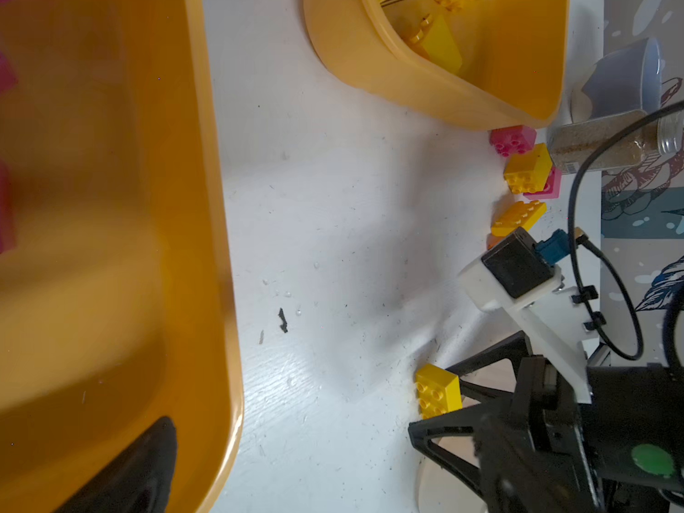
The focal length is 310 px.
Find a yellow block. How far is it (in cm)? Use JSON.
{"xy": [438, 385], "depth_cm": 26.6}
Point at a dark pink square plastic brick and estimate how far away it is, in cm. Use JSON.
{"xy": [511, 140], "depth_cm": 31.7}
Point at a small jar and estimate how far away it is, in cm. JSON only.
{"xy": [575, 140], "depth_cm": 39.5}
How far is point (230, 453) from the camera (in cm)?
11.6
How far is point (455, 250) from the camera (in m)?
0.31
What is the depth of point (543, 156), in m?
0.34
